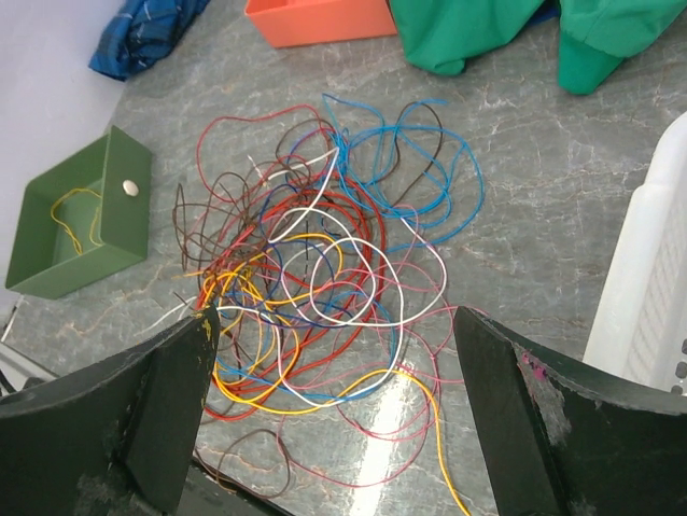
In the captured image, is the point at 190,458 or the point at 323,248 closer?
the point at 190,458

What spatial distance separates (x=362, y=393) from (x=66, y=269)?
414mm

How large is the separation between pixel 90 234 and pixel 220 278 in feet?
0.987

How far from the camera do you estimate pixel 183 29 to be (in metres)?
0.691

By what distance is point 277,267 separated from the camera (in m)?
0.428

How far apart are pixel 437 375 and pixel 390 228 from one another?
0.140 m

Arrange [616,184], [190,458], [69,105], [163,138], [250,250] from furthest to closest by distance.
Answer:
[69,105] > [163,138] > [250,250] > [616,184] > [190,458]

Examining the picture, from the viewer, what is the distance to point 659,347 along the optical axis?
10.56 inches

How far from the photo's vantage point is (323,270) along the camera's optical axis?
0.412 meters

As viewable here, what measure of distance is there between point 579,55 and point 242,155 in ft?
1.216

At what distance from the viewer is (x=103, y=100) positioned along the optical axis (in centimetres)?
77.0

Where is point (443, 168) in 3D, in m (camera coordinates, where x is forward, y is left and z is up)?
(0.397, -0.094, 0.084)

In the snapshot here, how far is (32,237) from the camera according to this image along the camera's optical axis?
60.9 centimetres

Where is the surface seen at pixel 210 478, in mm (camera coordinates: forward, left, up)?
(389, 124, -207)

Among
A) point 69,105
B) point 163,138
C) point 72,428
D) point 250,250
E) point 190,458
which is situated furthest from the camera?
point 69,105

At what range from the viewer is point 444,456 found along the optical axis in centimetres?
31.3

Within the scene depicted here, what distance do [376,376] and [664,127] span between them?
302 millimetres

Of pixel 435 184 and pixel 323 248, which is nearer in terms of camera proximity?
pixel 435 184

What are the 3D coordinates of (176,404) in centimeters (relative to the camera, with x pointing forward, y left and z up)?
(11.0, 4.4, -3.9)

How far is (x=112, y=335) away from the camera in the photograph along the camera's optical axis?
1.699ft

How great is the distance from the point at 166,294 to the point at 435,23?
1.365ft

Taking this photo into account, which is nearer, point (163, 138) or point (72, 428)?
point (72, 428)

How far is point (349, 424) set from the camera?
35.2 cm
